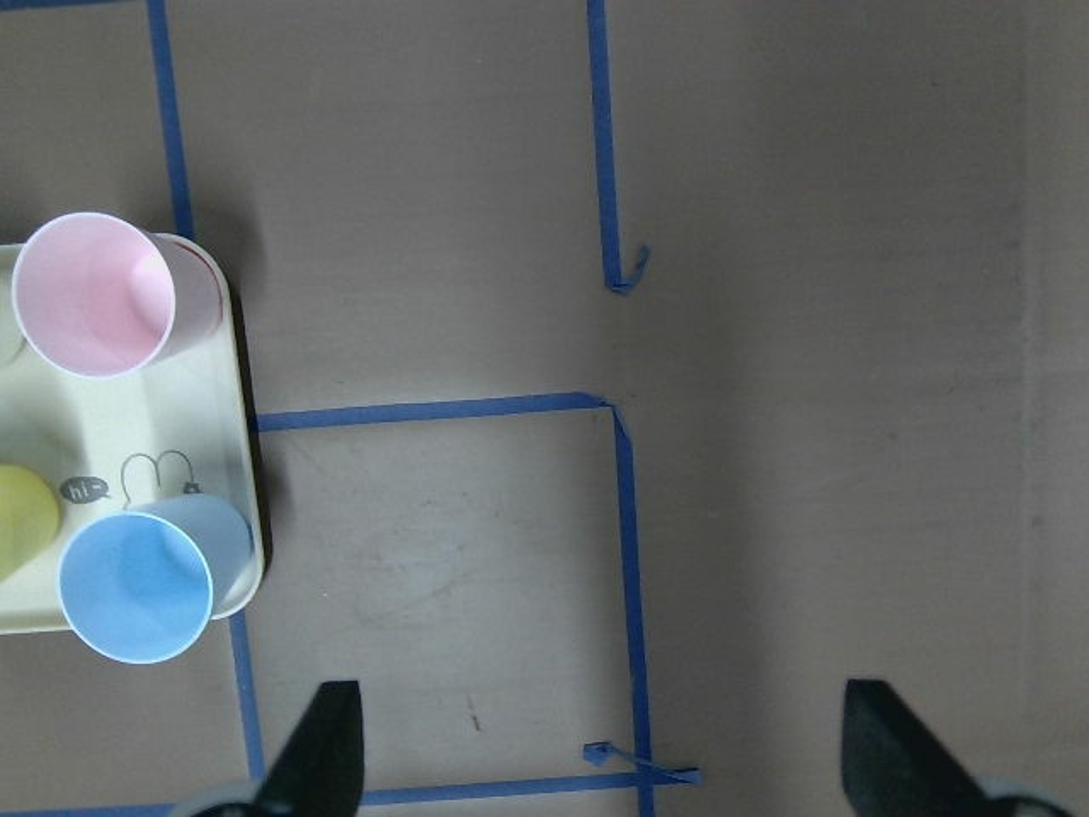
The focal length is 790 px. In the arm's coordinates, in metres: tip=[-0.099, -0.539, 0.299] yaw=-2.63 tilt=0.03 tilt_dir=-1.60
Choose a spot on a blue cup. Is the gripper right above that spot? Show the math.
Blue cup: at (145, 574)
Going straight down, the gripper lands at: (566, 463)
Error right in the image: about -0.240 m
Error up in the image: about -0.054 m
Image right, in the arm's axes = (cos(yaw), sin(yaw)) = (cos(-2.63), sin(-2.63)) = (-0.872, -0.490)
Image up, in the arm's axes = (-sin(yaw), cos(yaw)) = (0.490, -0.872)
Move = error right * image right + error up * image up = -0.240 * (-0.872, -0.490) + (-0.054) * (0.490, -0.872) = (0.183, 0.165) m
Goal = tip + move = (-0.099, -0.539) + (0.183, 0.165) = (0.084, -0.374) m
Length of the move = sqrt(0.183^2 + 0.165^2) = 0.246 m
Lined up (within 0.02 m)? 0.246 >= 0.02, so no
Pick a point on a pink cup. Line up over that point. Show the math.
Pink cup: at (111, 298)
Going straight down, the gripper lands at: (566, 463)
Error right in the image: about -0.249 m
Error up in the image: about 0.101 m
Image right, in the arm's axes = (cos(yaw), sin(yaw)) = (cos(-2.63), sin(-2.63)) = (-0.872, -0.490)
Image up, in the arm's axes = (-sin(yaw), cos(yaw)) = (0.490, -0.872)
Move = error right * image right + error up * image up = -0.249 * (-0.872, -0.490) + 0.101 * (0.490, -0.872) = (0.267, 0.034) m
Goal = tip + move = (-0.099, -0.539) + (0.267, 0.034) = (0.168, -0.505) m
Length of the move = sqrt(0.267^2 + 0.034^2) = 0.269 m
Already lined up (within 0.02 m)? 0.269 >= 0.02, so no
